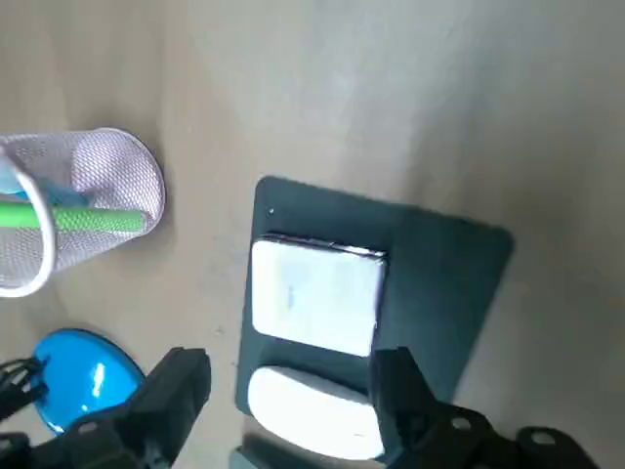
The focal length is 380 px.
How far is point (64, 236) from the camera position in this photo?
8.50 inches

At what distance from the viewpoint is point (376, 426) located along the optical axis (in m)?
0.26

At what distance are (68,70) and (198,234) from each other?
0.14 m

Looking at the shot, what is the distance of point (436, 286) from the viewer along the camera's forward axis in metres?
0.24

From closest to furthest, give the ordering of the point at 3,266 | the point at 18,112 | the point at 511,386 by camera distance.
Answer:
the point at 3,266 → the point at 511,386 → the point at 18,112

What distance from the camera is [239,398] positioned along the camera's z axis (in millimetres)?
319

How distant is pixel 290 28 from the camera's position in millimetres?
215

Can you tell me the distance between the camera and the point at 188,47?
23.4cm

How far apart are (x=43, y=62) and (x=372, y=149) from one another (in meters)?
0.24

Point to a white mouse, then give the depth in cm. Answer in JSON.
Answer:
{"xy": [313, 411], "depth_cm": 26.9}

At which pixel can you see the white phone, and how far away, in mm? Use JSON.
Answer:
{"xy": [315, 294], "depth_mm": 249}

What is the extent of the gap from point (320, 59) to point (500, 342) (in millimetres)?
207

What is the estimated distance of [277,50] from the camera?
22.0 cm

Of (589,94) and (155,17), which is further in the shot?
(155,17)

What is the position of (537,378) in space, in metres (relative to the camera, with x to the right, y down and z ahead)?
(0.144, 0.091, 0.243)

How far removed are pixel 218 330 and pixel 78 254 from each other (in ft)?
0.39

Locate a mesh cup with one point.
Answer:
[73,194]

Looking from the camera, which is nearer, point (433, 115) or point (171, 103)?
point (433, 115)

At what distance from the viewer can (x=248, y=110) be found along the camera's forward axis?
237mm

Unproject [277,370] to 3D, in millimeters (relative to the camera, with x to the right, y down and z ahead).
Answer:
(-28, 98, 279)
